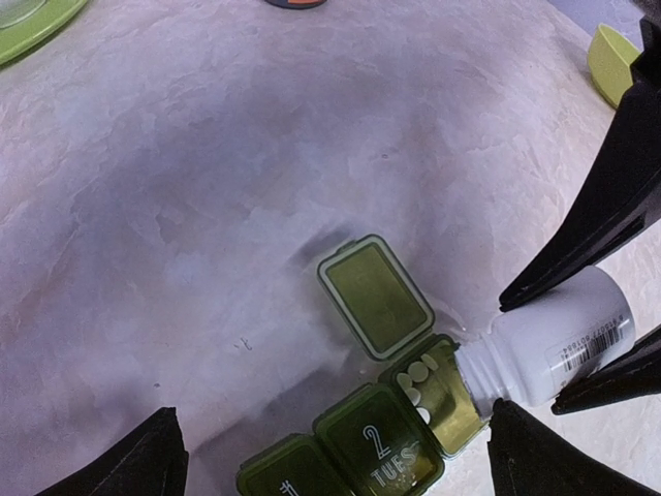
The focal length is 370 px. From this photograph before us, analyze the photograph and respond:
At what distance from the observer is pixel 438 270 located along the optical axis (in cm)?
15.6

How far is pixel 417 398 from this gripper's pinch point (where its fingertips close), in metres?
0.032

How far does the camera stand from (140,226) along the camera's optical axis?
0.447ft

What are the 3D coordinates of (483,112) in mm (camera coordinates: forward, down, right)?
(208, -87, 97)

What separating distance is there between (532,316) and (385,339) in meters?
0.049

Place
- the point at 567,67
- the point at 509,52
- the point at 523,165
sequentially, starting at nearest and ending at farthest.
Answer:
the point at 523,165 < the point at 509,52 < the point at 567,67

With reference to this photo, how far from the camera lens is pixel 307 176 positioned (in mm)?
161

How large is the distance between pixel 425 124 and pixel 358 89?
0.137 ft

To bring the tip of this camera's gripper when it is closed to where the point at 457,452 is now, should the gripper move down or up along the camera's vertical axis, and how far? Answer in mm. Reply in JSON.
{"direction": "down", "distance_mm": 19}

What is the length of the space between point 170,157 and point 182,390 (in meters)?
0.100

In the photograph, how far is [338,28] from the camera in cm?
21.3

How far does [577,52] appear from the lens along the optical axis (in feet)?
1.002

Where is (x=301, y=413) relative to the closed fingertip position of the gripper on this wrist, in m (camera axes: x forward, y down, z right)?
(0.028, 0.008, -0.012)

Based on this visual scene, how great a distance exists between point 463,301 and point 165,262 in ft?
0.411

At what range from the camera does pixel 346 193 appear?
6.35 inches

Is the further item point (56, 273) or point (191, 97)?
point (191, 97)

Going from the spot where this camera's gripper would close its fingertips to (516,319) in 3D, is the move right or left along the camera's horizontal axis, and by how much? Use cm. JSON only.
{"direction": "right", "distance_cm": 5.3}

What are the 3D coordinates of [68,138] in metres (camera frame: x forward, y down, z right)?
(0.144, -0.055, -0.132)

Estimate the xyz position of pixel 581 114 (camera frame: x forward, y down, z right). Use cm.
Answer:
(24.4, -11.4, 21.2)

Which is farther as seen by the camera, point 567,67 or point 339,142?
point 567,67

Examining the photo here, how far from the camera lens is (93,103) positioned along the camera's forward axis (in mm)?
155

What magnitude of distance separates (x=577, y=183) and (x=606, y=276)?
15.1cm

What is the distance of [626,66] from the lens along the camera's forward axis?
219 millimetres

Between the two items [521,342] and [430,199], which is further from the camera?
[430,199]

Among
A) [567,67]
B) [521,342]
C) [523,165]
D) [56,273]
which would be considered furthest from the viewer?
[567,67]

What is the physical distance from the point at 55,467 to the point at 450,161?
230 mm

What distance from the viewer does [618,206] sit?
68 mm
